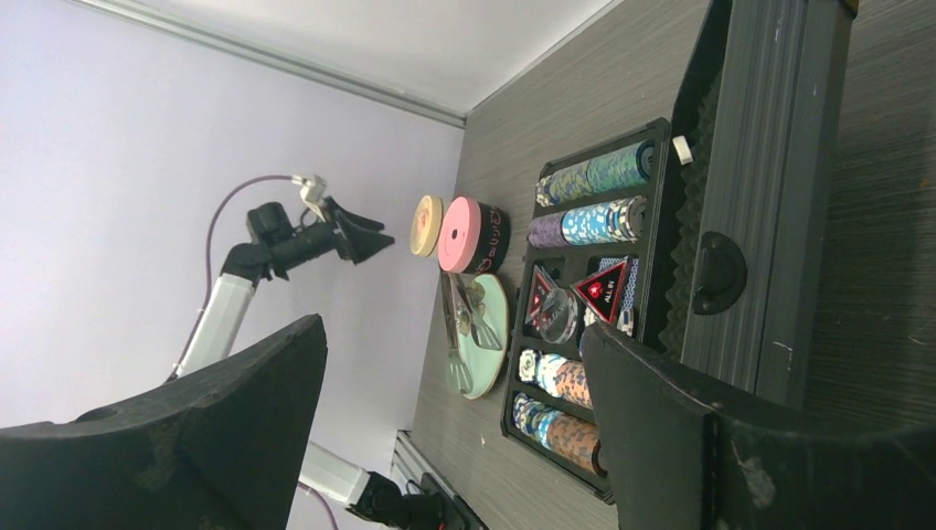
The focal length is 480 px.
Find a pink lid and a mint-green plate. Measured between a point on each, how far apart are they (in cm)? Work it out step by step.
Pink lid: at (459, 232), depth ~ 75.7 cm
Mint-green plate: at (482, 359), depth ~ 72.6 cm
Gap in the image plane ~ 19.8 cm
Depth gap = 75.7 - 72.6 = 3.1 cm
Total distance = sqrt(gap in the image plane**2 + depth gap**2) = sqrt(19.8**2 + 3.1**2) = 20.0 cm
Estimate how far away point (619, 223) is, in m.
0.420
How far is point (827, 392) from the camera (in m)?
0.302
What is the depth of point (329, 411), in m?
1.023
